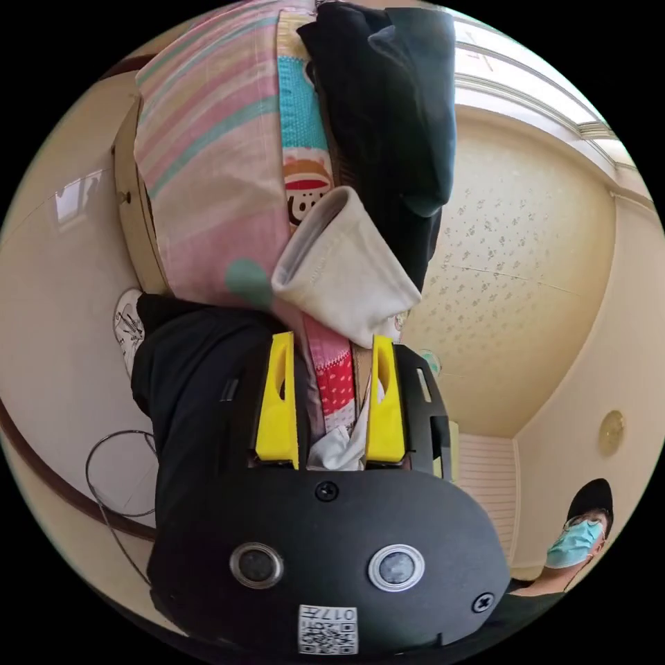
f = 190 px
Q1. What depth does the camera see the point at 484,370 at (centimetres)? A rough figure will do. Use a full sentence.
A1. The z-distance from the camera to the point at 484,370 is 192 centimetres.

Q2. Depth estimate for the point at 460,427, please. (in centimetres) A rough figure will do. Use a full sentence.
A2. Judging by eye, the point at 460,427 is 262 centimetres from the camera.

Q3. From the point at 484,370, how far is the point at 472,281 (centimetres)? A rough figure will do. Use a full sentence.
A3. The segment joining the point at 484,370 and the point at 472,281 has a length of 113 centimetres.

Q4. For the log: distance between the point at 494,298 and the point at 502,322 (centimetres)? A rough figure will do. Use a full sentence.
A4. The point at 494,298 and the point at 502,322 are 29 centimetres apart.

